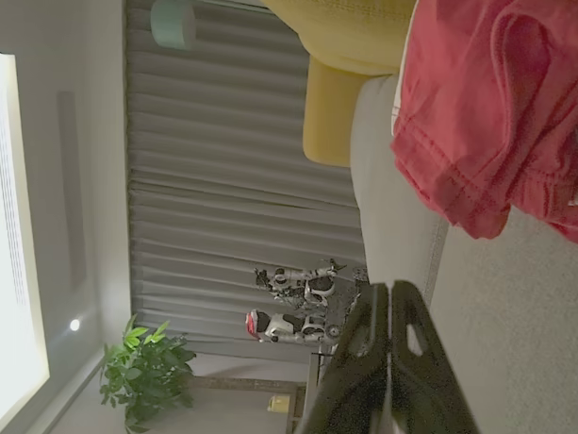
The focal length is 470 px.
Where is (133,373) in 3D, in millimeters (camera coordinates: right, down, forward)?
(-1108, 1136, 3556)

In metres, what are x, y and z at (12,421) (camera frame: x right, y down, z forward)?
(-1.842, 1.384, 3.397)

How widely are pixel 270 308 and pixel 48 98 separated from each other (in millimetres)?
2260

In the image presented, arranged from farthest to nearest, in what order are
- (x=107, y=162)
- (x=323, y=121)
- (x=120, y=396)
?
(x=107, y=162)
(x=120, y=396)
(x=323, y=121)

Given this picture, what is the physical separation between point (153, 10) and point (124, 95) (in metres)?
0.889

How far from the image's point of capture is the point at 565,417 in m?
0.189

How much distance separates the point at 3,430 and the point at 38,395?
1.335 feet

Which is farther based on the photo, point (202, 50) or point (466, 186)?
point (202, 50)

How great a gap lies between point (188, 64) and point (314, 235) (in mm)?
1635

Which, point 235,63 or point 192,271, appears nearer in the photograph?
point 235,63

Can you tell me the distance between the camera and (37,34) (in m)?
3.325

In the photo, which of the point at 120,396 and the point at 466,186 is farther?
the point at 120,396

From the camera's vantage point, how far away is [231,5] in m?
3.709

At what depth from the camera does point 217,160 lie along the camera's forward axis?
13.193ft

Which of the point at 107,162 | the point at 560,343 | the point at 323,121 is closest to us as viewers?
the point at 560,343

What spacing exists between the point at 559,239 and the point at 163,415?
154.47 inches

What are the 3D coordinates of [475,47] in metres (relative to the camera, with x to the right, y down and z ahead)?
(0.078, -0.071, 0.190)

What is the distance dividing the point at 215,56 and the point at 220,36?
0.147 metres

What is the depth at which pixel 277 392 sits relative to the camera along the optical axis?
3.586m

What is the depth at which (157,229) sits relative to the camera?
13.856 feet

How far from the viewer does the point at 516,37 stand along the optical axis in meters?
0.147

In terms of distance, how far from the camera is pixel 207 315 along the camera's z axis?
4370 millimetres

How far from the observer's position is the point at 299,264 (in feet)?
13.660
